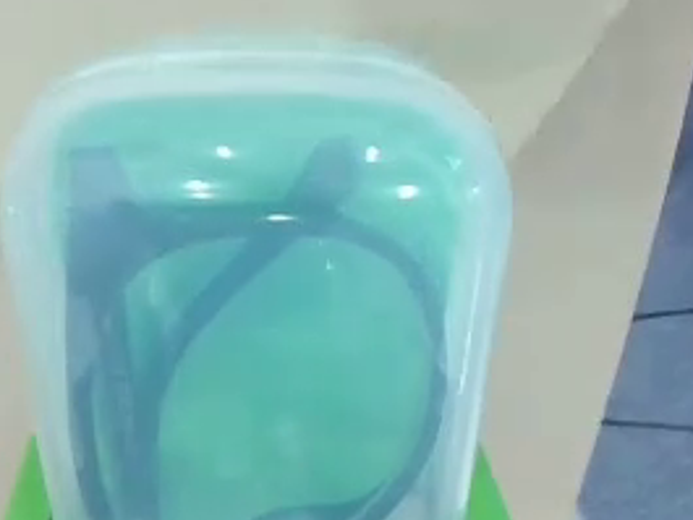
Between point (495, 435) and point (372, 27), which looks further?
point (495, 435)

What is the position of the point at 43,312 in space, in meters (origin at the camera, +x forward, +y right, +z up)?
(0.105, -0.035, -0.006)

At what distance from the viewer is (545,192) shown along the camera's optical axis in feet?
1.205

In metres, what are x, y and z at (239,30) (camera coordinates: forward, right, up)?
(0.239, -0.028, 0.060)

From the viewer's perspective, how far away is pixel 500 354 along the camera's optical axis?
1.322ft

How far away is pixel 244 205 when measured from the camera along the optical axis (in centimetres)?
10.0

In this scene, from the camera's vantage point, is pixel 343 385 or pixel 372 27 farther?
pixel 372 27

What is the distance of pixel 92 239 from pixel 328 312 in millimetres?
27

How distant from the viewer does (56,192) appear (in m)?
0.100

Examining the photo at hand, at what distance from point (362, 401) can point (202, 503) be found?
24mm

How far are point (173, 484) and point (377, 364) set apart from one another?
0.029 meters

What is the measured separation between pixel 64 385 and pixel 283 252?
31 millimetres

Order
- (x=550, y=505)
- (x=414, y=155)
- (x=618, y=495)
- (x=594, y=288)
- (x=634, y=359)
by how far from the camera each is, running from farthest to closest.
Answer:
(x=618, y=495) → (x=634, y=359) → (x=550, y=505) → (x=594, y=288) → (x=414, y=155)

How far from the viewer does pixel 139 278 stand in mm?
103

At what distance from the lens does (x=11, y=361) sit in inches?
14.05

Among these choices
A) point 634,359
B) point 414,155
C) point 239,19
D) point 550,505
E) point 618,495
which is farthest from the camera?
point 618,495

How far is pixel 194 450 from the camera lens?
110mm

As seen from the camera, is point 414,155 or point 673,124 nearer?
point 414,155

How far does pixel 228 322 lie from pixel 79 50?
0.521 ft

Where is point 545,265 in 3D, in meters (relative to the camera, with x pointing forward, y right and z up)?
(0.385, 0.082, -0.002)

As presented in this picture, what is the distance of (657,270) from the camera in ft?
5.001

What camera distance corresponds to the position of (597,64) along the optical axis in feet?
1.133
